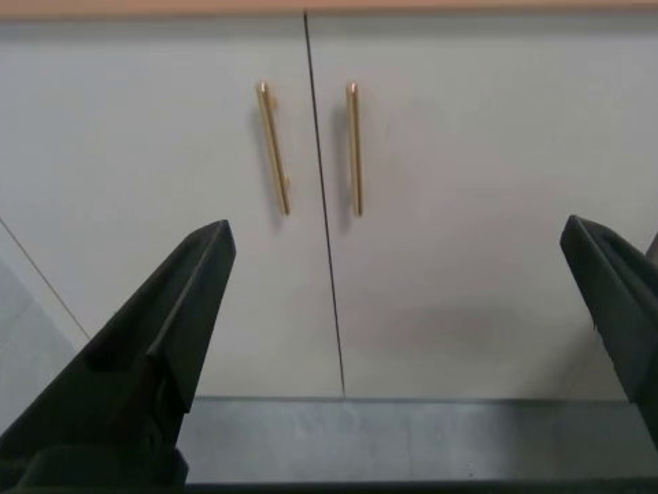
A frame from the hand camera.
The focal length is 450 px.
Estimate how far from the lens the surface at (259, 413) is. (in centimeters)
=> around 94.5 centimetres
Which is at less depth: the surface at (80, 41) or the surface at (458, 188)?
=> the surface at (80, 41)
what depth is the surface at (385, 210) at
(in centimeters)
=> around 52.4 centimetres
Distance of the surface at (62, 106) from the lens in centimeters?
=> around 46.0 centimetres
Please tell me the depth of the surface at (466, 280) as seen from the camera. (in centimeters)
=> around 59.9 centimetres
